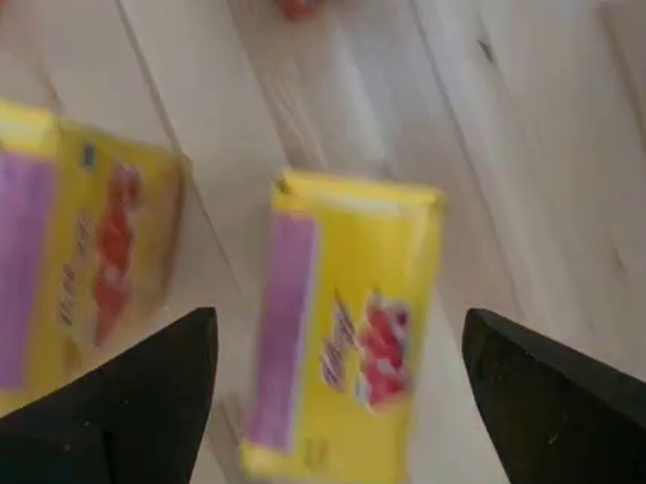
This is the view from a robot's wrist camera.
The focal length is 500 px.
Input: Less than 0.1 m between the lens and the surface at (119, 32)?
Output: No.
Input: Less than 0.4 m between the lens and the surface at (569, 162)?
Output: Yes.
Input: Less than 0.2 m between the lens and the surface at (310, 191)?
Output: Yes.
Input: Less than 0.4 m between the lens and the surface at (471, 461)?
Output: Yes.
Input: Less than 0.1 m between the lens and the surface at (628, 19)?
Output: No.
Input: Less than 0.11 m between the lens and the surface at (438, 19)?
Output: No.
